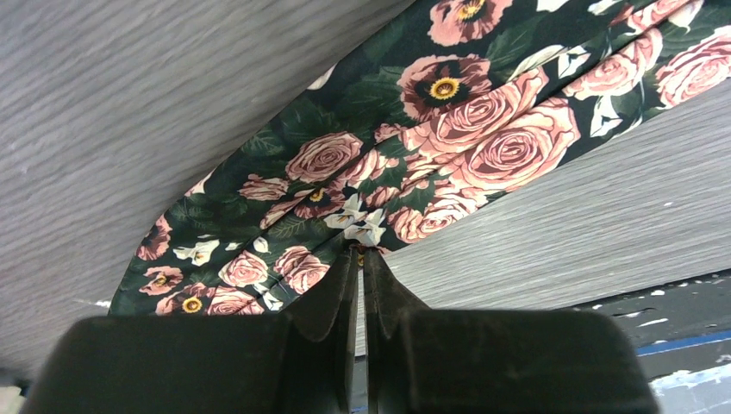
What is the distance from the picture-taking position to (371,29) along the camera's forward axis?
9.1 cm

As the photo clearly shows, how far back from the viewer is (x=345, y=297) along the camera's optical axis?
92 millimetres

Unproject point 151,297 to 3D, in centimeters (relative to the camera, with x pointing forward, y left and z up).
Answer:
(15.2, 8.8, -3.6)

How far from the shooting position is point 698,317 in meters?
0.193

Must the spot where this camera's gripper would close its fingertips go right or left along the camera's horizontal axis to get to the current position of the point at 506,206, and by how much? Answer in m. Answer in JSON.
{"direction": "right", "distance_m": 0.053}

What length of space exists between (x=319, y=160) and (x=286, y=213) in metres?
0.026

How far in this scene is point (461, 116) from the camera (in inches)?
4.11

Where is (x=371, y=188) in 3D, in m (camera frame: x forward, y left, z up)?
(0.121, -0.002, 0.007)

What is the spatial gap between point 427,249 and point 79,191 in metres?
0.126

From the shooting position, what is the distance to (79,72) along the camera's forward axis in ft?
0.316

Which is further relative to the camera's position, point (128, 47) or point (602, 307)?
point (602, 307)

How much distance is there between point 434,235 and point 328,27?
8.4cm

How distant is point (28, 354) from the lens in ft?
0.662

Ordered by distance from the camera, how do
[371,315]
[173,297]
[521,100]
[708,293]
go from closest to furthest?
[371,315] → [521,100] → [173,297] → [708,293]

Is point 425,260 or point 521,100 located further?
point 425,260

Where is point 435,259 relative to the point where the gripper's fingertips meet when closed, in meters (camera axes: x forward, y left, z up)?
(0.005, -0.032, -0.003)

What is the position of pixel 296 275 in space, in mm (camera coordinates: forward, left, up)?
(148, 27, -26)

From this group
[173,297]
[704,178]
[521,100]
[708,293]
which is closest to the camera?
[521,100]

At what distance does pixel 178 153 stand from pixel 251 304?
7.3 cm

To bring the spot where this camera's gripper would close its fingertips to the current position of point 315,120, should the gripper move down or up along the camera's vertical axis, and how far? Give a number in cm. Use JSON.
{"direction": "up", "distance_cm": 4.2}

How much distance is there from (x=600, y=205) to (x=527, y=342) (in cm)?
12.6

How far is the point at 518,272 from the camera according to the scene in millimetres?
163

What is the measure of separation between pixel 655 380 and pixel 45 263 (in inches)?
13.58

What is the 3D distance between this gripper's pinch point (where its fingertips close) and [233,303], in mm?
59

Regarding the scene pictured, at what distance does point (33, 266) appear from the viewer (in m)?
0.151

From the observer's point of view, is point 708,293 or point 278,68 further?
point 708,293

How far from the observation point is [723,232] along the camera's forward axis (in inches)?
5.80
